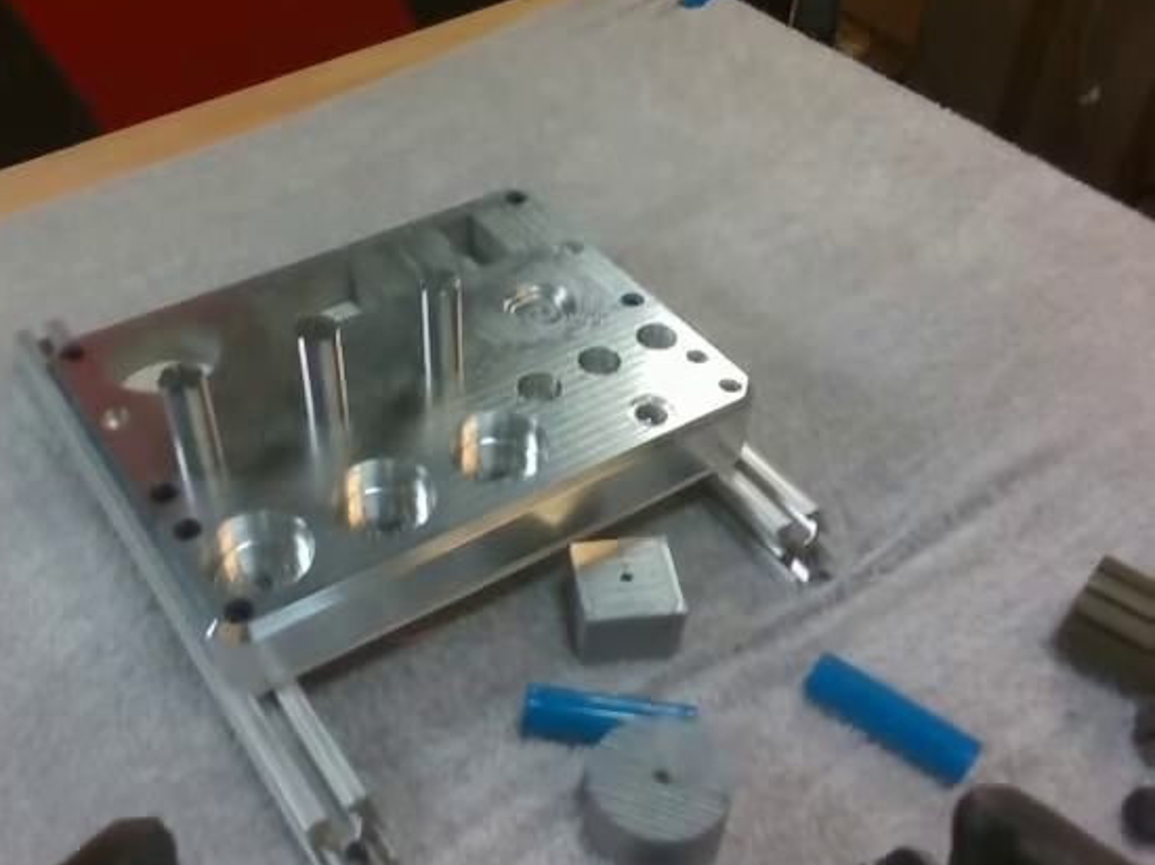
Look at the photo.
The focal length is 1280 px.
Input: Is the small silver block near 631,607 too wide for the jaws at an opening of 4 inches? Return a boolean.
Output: false
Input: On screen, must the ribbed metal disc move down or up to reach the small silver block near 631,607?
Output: up
